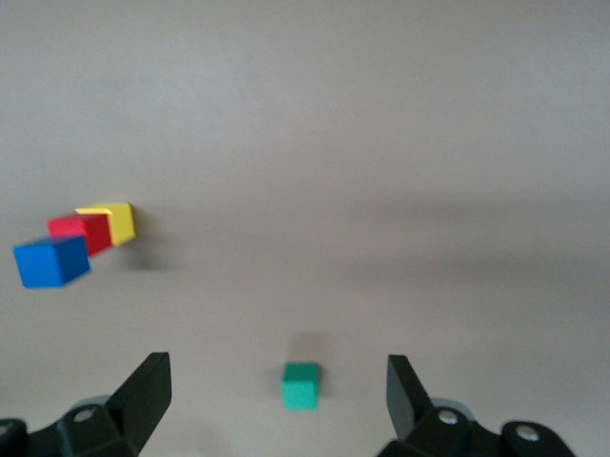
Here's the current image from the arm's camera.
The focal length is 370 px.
Quick check: width of the green cube? About 6 cm.
